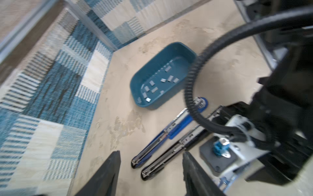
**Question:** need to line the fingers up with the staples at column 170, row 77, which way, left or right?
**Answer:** right

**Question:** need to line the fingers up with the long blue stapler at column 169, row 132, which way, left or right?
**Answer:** right

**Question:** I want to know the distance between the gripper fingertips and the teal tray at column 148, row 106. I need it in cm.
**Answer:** roughly 25.6 centimeters

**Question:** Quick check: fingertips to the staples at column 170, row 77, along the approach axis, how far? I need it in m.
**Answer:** roughly 0.338 meters

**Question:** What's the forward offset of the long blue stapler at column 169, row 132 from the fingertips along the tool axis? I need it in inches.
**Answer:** roughly 6.9 inches

